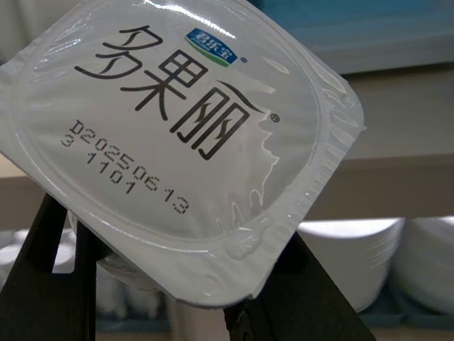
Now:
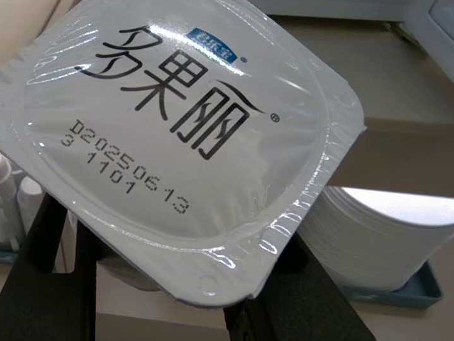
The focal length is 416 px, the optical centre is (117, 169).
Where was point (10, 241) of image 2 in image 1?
[117, 309]
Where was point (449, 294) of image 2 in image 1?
out of view
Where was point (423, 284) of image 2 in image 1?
out of view
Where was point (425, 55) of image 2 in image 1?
out of view
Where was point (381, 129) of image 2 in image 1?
out of view
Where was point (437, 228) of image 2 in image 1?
out of view
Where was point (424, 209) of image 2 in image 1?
out of view
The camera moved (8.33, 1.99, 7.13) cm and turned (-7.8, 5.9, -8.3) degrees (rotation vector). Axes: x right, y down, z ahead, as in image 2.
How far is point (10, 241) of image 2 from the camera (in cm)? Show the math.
Match in image 1: (117, 309)
Lens distortion: small
With the camera's turn undone = (117, 309) rotated by (7.8, -5.9, 8.3) degrees = (59, 245)
Parallax in x = 59 − 10 = 49 px
Pixels from centre = 59 − 117 = -58 px
Depth = (focal length × move right − pixels from centre × move ahead) ÷ parallax = (416 × 8.33 − (-58) × 7.13) ÷ 49 = (3465.28 − (-413.54)) ÷ 49 = 3878.82 ÷ 49 = 79.2 cm
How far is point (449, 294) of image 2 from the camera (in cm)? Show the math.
Match in image 1: out of view, so can't triangulate
Depth ≈ 78.2 cm
